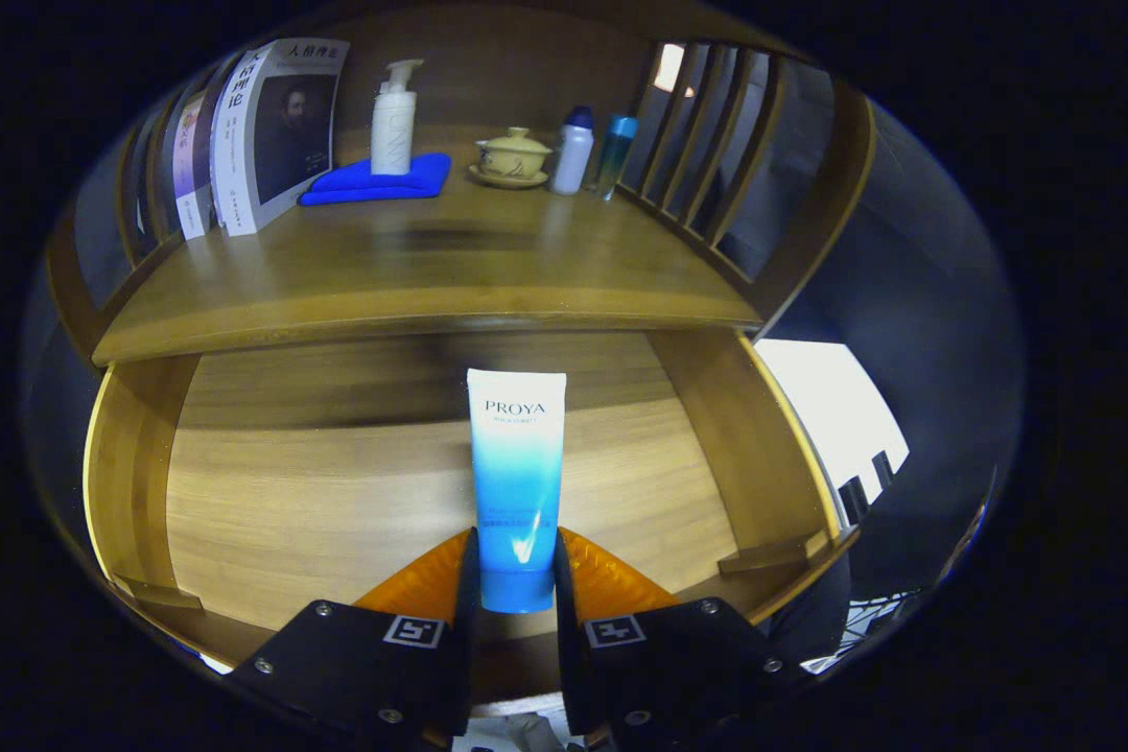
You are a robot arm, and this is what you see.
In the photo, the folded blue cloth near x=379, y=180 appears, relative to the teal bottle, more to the left.
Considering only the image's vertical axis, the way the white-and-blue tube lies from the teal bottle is down.
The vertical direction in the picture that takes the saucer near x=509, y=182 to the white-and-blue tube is down.
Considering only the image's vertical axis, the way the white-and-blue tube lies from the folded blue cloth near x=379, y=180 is down.
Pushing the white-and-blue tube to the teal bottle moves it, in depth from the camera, farther
